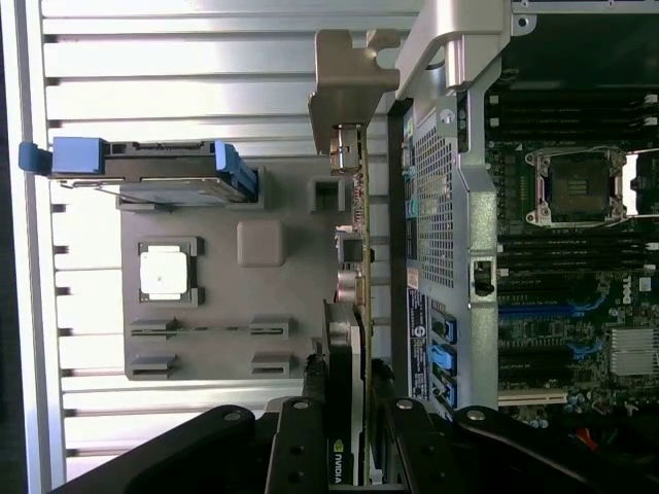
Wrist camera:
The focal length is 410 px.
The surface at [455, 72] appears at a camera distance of 232 millimeters.
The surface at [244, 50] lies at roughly 386 millimeters from the camera.
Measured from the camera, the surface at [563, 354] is 385 millimeters away.
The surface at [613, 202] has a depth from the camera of 380 millimeters.
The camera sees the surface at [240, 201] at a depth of 341 millimeters.
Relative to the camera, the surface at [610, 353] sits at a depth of 385 millimeters.
